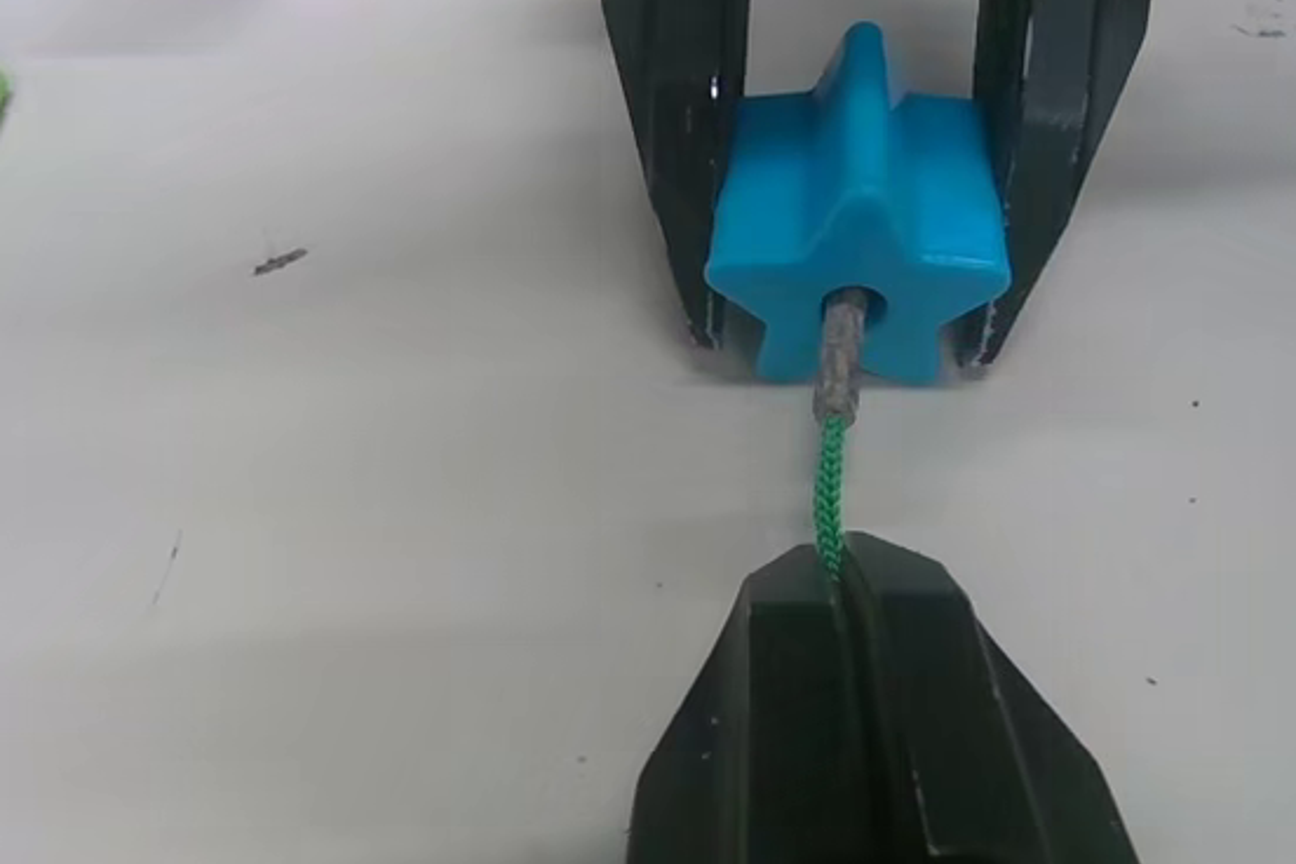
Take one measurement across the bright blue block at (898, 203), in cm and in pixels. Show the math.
Real size: about 3.1 cm
Edge pixels: (720, 200), (1002, 205)
Apparent size = sqrt((1002 - 720)^2 + (205 - 200)^2) = 282 px
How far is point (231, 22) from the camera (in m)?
0.164
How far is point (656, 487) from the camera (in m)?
0.109
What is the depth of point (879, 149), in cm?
9.6
